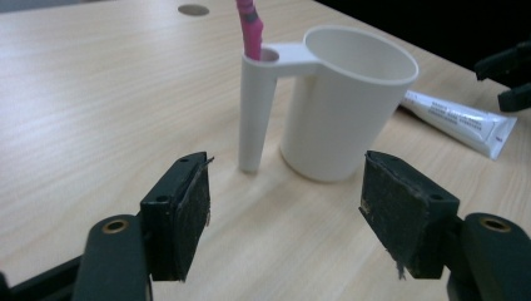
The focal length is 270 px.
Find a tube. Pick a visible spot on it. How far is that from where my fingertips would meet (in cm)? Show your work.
Where the fingertips would meet: pixel (288, 168), depth: about 11.4 cm
Tube: pixel (481, 128), depth: about 27.1 cm
Forward = object depth - fingertip depth = 27.1 - 11.4 = 15.7 cm
Right of the fingertips: about 20.8 cm
Down from the fingertips: about -3.0 cm
Total distance = sqrt(forward^2 + right^2 + down^2) = sqrt(15.7^2 + 20.8^2 + (-3.0)^2) = 26.2 cm
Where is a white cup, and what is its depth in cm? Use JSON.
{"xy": [331, 99], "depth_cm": 16.8}
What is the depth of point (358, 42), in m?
0.205
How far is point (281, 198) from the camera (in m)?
0.206
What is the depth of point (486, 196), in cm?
23.9
